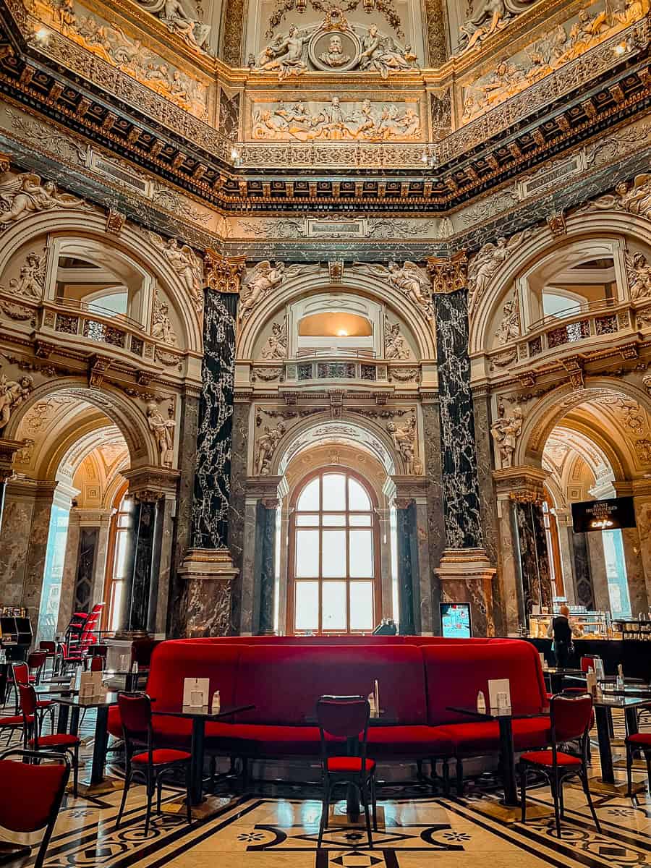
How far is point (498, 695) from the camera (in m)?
6.207
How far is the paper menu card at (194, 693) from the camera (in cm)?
628.5
